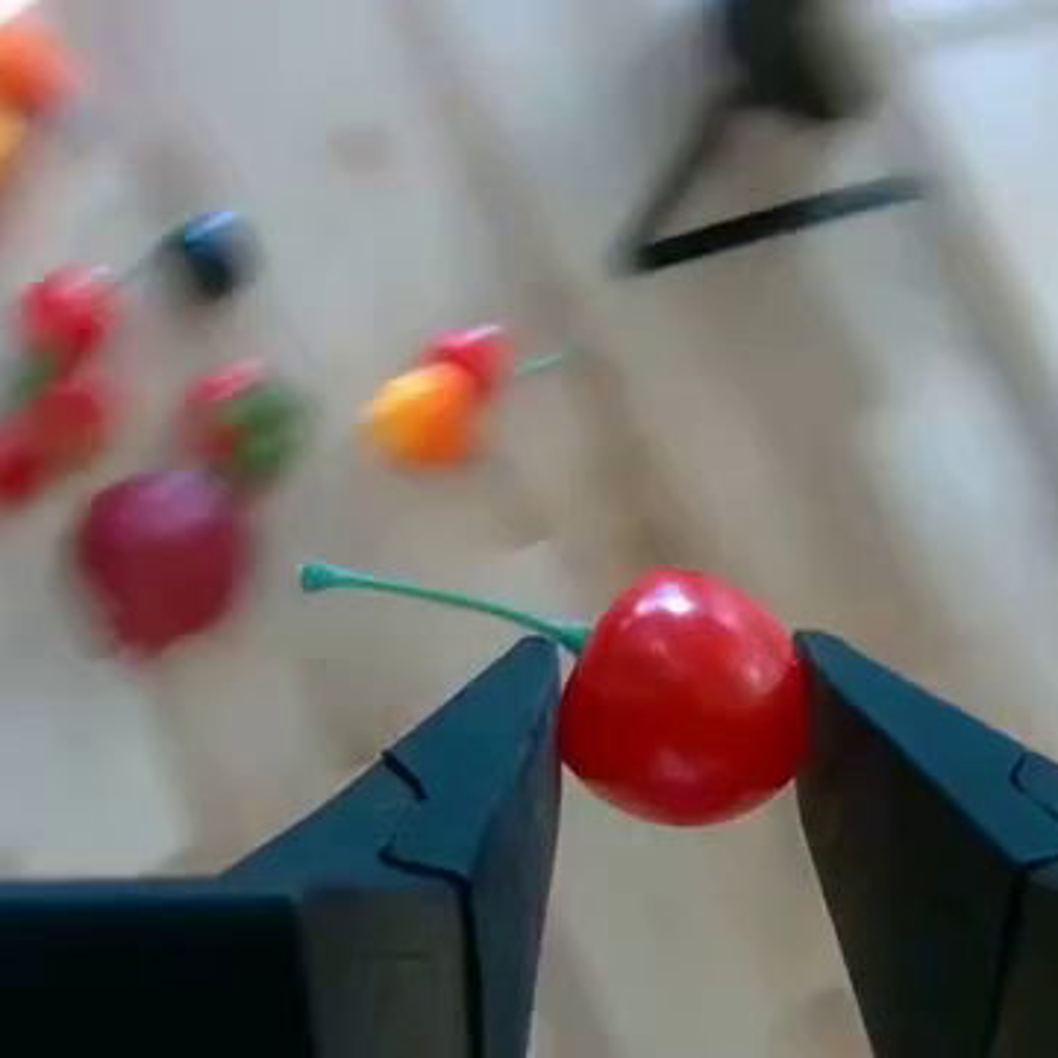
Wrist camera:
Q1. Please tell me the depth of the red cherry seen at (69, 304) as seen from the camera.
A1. 28 cm

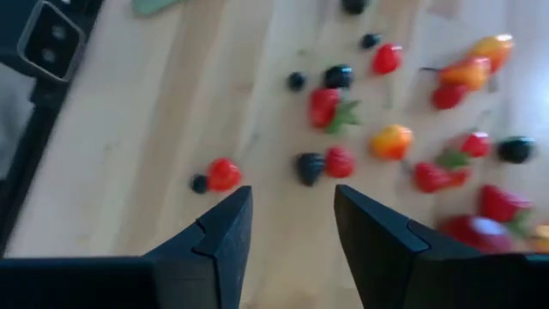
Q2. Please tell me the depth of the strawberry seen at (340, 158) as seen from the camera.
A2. 22 cm

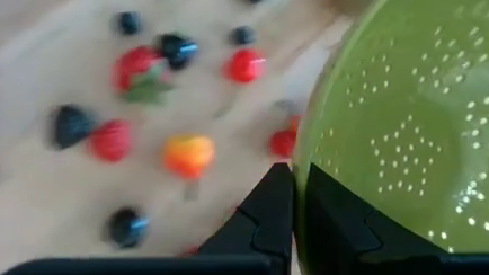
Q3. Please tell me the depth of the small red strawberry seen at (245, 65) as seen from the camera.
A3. 26 cm

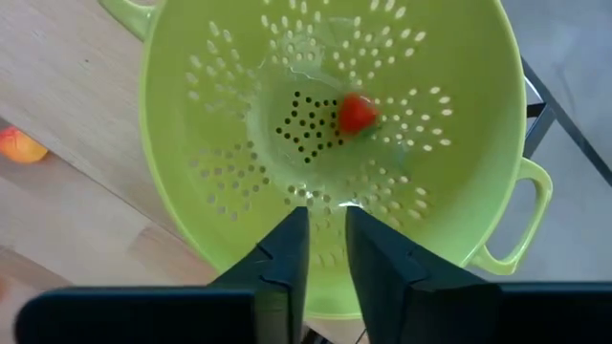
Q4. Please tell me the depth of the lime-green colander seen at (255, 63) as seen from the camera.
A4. 15 cm

